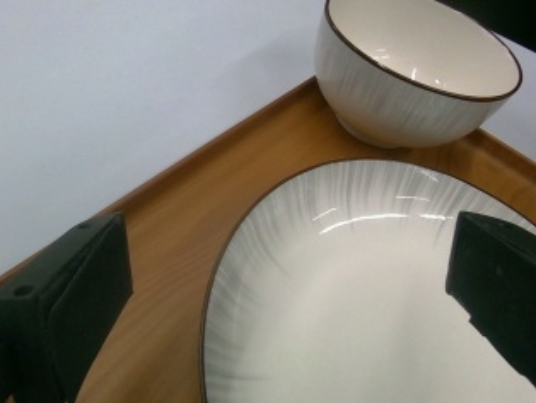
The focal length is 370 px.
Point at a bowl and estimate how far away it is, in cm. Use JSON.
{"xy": [403, 94], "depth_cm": 17.6}
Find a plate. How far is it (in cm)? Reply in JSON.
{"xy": [350, 308], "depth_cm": 16.5}
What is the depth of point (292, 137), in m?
0.225
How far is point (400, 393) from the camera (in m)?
0.150
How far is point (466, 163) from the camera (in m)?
0.248
